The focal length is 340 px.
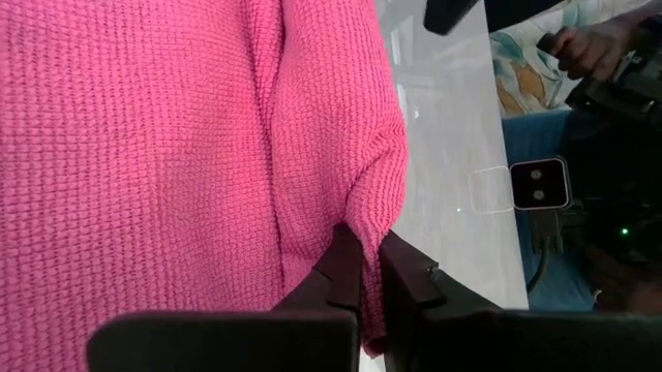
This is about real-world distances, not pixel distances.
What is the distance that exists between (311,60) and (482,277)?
20.2 centimetres

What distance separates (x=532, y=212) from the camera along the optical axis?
0.299 metres

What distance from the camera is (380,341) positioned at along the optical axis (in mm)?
88

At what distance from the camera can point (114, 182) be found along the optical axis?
8.8 cm

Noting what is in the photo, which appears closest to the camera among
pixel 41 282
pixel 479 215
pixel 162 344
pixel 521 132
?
pixel 162 344

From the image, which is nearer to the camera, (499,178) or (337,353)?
(337,353)

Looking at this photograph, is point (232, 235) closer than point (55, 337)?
No

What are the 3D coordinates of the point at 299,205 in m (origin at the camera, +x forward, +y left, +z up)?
(0.115, 0.012, -0.005)

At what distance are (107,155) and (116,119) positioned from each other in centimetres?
1.0

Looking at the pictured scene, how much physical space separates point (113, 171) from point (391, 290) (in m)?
0.078

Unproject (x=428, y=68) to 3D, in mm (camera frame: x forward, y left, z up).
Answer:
(224, -64, 81)

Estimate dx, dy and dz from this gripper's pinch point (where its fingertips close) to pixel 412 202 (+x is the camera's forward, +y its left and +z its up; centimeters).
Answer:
(7.7, -3.3, 1.2)

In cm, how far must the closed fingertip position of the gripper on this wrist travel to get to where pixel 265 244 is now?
3.5

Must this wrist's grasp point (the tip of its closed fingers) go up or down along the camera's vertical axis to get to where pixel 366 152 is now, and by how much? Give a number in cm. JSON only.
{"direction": "up", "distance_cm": 3.1}

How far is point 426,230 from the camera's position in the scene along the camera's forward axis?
0.636 feet

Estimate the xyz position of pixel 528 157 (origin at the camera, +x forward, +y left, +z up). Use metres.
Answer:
(0.314, -0.183, 0.030)

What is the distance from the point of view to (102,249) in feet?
0.278

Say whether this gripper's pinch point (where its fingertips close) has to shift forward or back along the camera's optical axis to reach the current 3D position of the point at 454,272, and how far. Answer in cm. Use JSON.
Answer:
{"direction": "forward", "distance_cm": 10.2}

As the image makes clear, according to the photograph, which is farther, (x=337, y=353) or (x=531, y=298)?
(x=531, y=298)

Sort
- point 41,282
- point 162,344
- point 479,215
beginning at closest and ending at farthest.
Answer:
1. point 162,344
2. point 41,282
3. point 479,215

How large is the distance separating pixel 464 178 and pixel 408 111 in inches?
3.12

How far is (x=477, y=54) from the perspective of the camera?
0.974 ft

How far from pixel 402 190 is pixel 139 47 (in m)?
0.090

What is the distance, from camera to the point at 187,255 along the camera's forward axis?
0.100 metres

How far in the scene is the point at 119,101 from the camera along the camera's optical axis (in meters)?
0.091

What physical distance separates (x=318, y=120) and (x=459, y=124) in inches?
6.71

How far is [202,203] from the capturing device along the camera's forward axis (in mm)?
107
